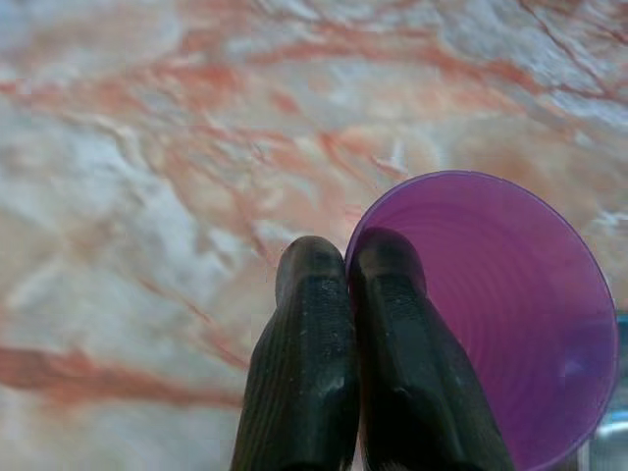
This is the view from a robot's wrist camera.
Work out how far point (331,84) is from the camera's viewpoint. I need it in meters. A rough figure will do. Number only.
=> 0.32
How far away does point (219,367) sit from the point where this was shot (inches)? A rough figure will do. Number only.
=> 7
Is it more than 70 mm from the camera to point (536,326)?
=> yes
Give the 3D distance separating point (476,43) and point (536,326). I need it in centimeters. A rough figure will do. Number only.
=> 39
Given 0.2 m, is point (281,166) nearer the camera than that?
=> no
